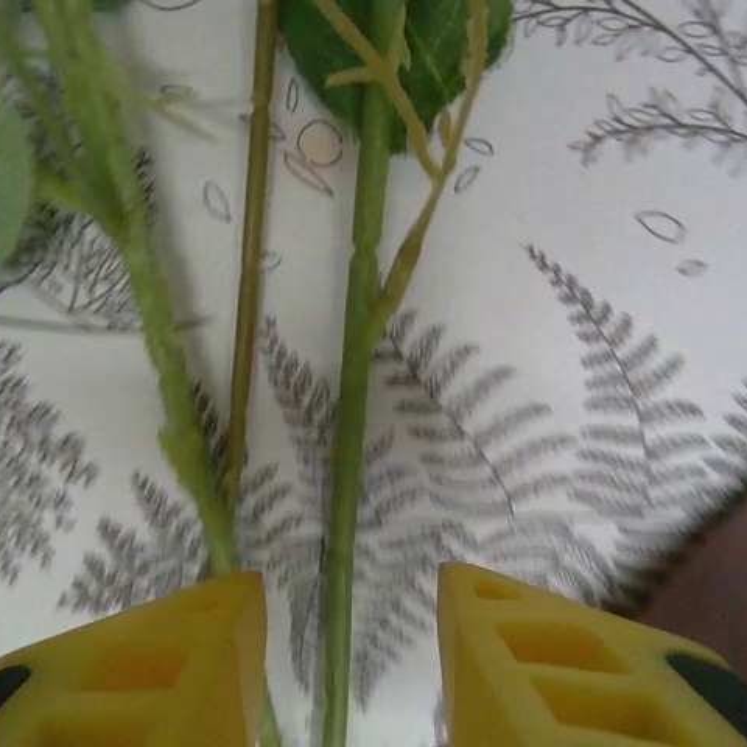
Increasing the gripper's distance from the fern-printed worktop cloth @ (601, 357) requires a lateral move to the left.
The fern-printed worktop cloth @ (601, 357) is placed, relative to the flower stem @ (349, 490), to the right in this shot.
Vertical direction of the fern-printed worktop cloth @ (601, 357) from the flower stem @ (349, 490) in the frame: up
